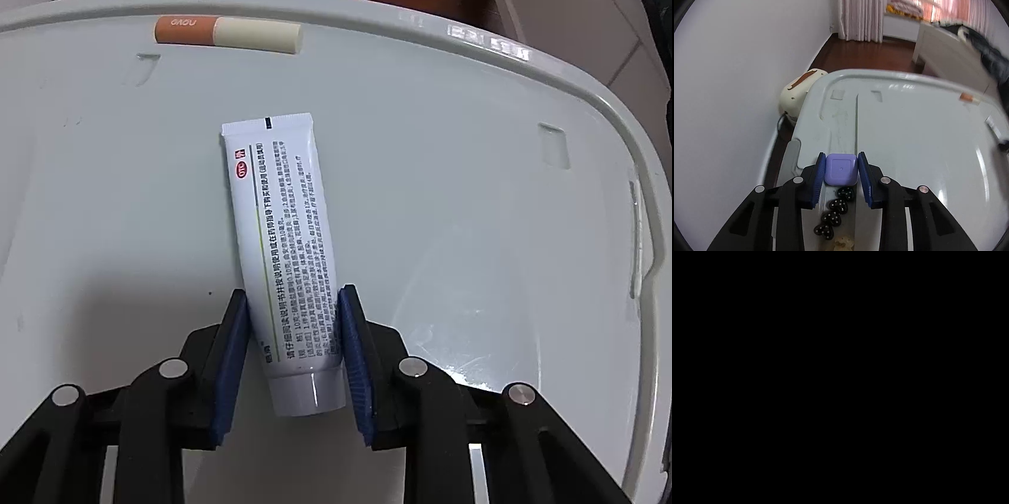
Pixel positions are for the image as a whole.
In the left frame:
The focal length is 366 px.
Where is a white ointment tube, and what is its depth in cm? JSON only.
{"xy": [284, 252], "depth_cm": 12.1}
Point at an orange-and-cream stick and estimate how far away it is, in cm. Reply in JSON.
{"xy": [227, 33], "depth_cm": 17.4}
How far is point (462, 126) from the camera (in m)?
0.16
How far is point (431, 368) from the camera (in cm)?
7.5
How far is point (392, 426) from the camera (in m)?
0.06
